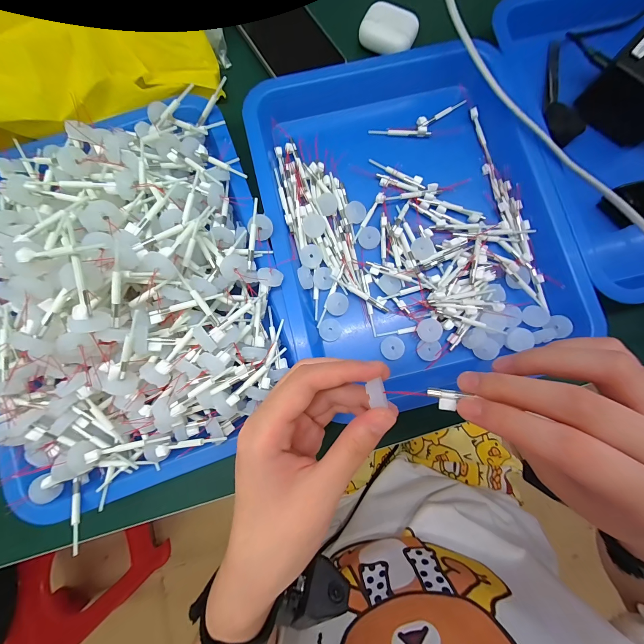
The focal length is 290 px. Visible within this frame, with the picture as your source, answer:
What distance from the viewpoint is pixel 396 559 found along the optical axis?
0.29 m

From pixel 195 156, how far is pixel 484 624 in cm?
45.3

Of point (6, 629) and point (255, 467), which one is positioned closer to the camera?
point (255, 467)

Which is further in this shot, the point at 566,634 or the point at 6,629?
the point at 6,629

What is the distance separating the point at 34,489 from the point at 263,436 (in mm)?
220

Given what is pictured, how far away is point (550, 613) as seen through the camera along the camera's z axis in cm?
23.9

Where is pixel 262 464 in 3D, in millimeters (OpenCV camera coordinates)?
(-30, 71, 141)

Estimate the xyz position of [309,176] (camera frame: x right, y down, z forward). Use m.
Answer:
(-0.013, -0.146, 0.286)

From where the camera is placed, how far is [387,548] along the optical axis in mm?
308

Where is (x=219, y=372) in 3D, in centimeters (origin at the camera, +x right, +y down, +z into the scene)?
(-7.6, 3.7, 21.1)

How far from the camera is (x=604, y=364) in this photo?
119mm

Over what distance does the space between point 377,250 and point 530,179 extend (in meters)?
0.15

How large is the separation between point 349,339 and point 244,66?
0.33m

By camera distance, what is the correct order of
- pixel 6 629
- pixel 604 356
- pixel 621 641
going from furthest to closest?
pixel 6 629
pixel 621 641
pixel 604 356

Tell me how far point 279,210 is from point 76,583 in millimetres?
1366

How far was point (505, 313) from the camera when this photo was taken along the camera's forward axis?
0.26m

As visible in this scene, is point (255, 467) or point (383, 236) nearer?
point (255, 467)

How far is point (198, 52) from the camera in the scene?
0.28 metres

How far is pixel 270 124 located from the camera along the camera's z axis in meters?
0.29

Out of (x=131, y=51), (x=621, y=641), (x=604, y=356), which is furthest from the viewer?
(x=131, y=51)

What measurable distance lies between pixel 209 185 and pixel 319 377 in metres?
0.20

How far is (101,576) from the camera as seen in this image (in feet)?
3.04

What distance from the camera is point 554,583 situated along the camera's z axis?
0.28 m
